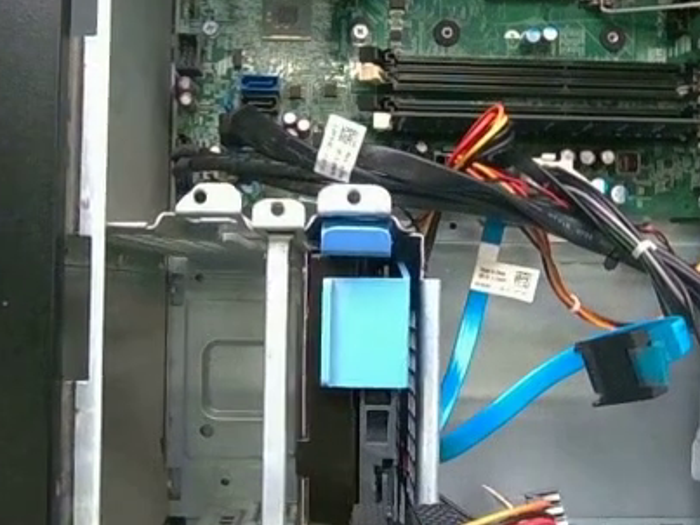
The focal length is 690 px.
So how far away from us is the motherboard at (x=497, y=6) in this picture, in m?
The motherboard at (x=497, y=6) sits about 0.31 m away.
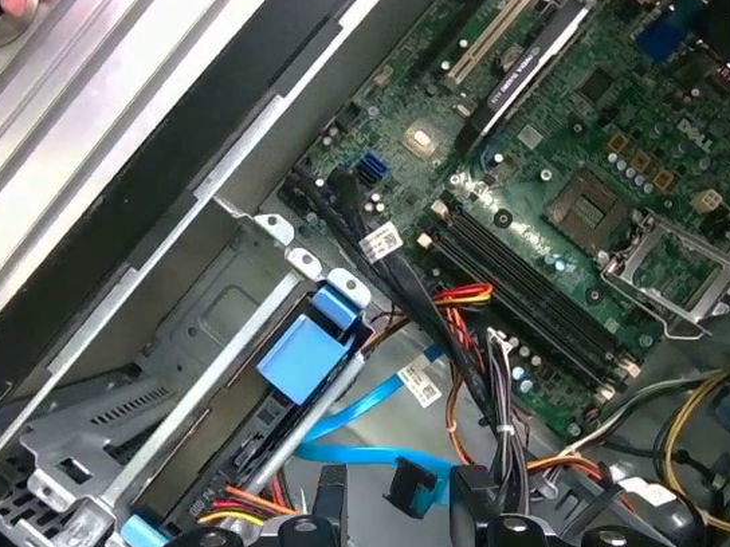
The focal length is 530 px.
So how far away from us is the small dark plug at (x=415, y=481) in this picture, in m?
The small dark plug at (x=415, y=481) sits about 0.16 m away.
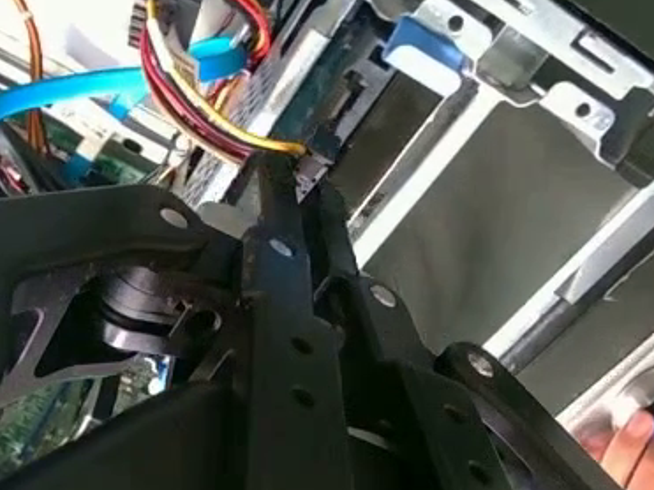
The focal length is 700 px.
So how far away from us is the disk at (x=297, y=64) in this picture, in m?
The disk at (x=297, y=64) sits about 0.16 m away.
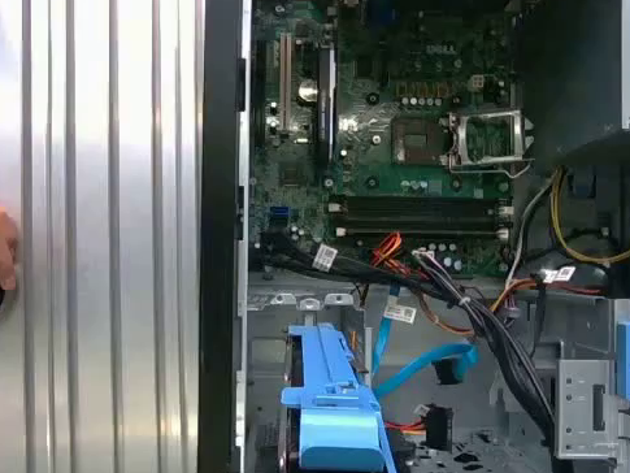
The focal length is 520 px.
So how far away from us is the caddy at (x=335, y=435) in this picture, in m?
The caddy at (x=335, y=435) sits about 0.11 m away.
